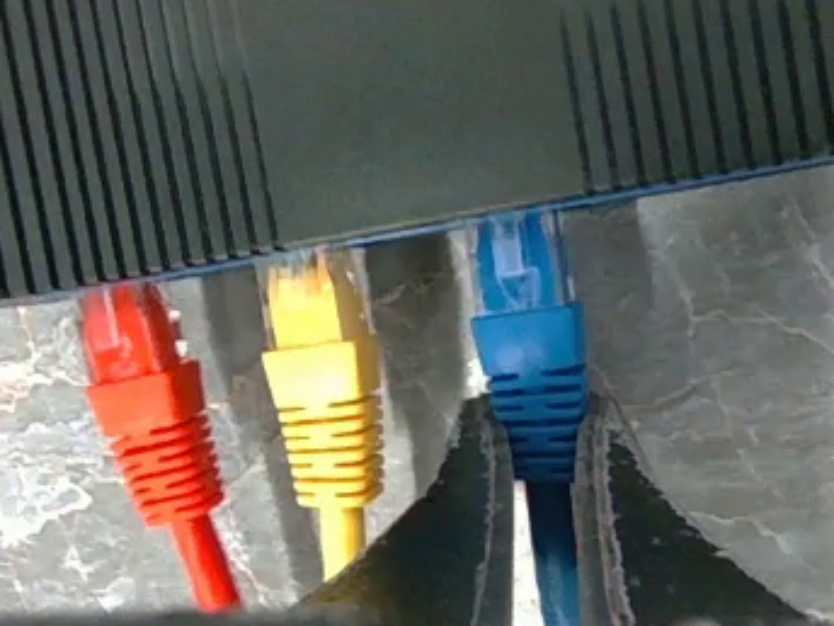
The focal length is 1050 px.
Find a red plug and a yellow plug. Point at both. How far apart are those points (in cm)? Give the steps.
Red plug: at (144, 394), depth ≈ 13.8 cm
Yellow plug: at (323, 370), depth ≈ 13.1 cm
Offset in the image plane ≈ 2.6 cm
Depth offset = 13.8 − 13.1 = 0.7 cm
Total distance = √(offset in the image plane² + depth offset²) = √(2.6² + 0.7²) = 2.7 cm
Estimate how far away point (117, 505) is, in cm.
17.5
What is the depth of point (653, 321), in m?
0.150
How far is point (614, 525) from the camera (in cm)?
9.7
